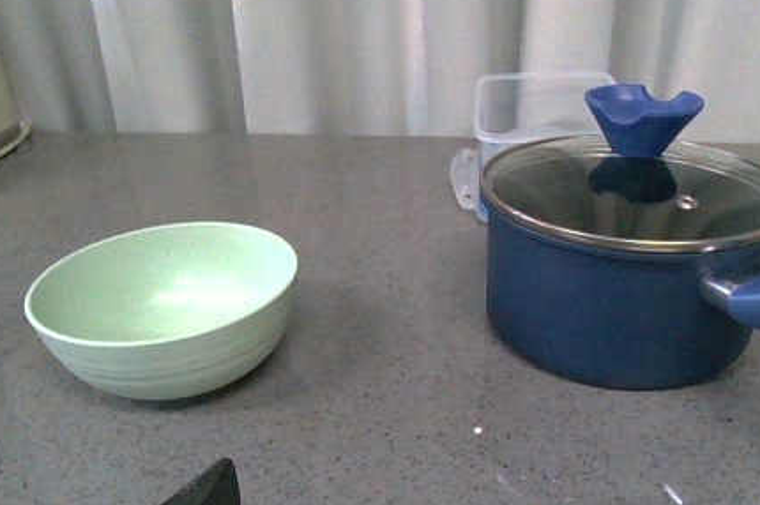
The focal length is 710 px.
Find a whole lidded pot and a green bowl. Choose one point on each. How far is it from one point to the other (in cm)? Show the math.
Whole lidded pot: pixel (631, 271), depth ~ 33.7 cm
Green bowl: pixel (159, 309), depth ~ 42.5 cm
Difference in the image plane ~ 26.4 cm
Depth difference = 42.5 - 33.7 = 8.8 cm
Distance = sqrt(difference in the image plane**2 + depth difference**2) = sqrt(26.4**2 + 8.8**2) = 27.8 cm
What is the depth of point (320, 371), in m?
0.396
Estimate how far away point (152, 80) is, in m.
0.772
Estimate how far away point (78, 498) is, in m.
0.312
